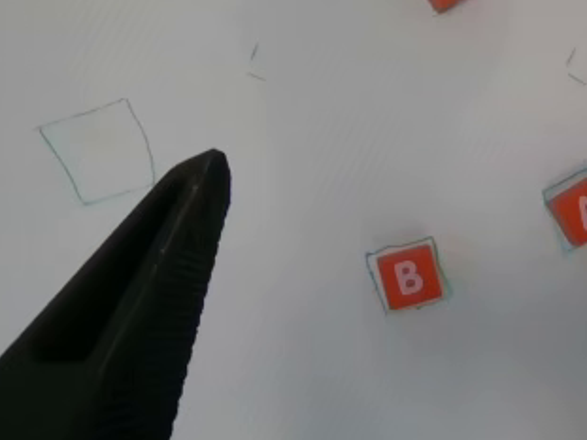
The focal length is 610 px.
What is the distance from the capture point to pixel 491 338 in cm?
33.8

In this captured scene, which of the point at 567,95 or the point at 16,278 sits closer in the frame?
the point at 567,95

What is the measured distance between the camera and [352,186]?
1.125 ft

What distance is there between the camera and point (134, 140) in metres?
0.35

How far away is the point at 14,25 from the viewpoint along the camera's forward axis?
35.7cm

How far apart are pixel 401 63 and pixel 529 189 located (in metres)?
0.10

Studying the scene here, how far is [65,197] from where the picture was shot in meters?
0.35

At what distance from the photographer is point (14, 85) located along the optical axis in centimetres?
35.7

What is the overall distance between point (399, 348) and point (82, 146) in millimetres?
206

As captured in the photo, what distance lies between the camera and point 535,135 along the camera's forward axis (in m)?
0.34

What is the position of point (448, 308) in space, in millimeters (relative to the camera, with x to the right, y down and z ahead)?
(89, 51, 340)

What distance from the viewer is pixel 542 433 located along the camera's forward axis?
33.7 cm

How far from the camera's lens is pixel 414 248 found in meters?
0.33

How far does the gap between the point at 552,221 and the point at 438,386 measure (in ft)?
0.38

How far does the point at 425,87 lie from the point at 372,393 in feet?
0.58

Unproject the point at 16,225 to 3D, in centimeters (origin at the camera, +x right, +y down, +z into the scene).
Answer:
(-14.5, 0.2, 35.7)

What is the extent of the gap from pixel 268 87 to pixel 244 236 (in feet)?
0.28

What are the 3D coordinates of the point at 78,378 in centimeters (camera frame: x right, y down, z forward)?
(-2.5, 1.9, 8.0)
